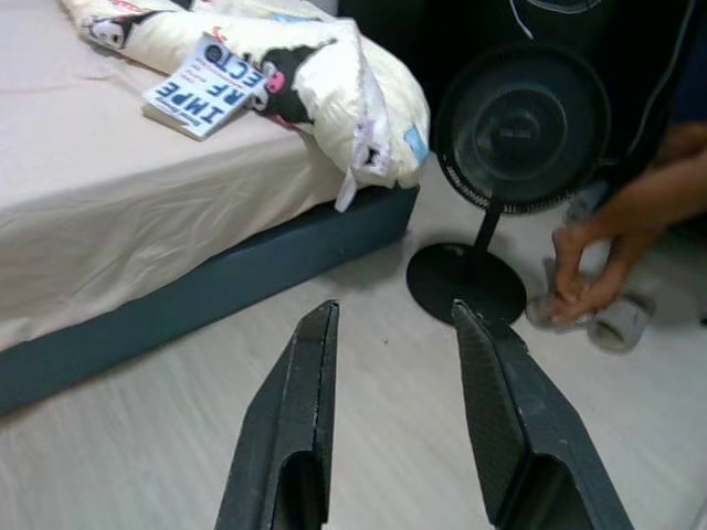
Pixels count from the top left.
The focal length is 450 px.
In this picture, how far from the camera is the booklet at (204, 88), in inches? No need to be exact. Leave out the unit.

33

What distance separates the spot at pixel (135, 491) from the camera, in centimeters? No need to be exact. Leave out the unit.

77

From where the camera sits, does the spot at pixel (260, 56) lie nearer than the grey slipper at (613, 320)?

Yes

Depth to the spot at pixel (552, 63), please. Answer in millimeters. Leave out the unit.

867

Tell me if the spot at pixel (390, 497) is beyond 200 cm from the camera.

No

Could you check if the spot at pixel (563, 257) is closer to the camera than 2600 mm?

Yes

